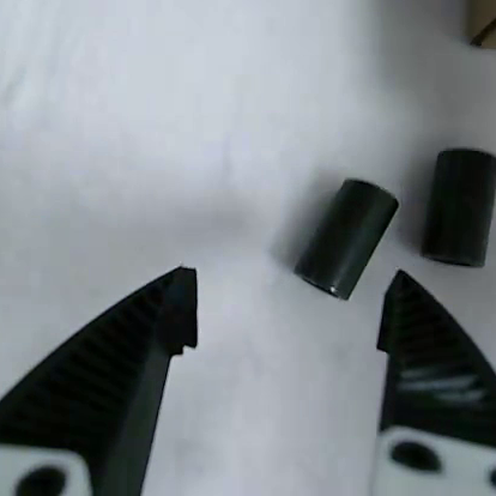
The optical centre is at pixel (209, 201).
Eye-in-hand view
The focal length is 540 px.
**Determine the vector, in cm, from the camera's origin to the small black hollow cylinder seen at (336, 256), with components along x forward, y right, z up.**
15.0, 3.4, -1.5

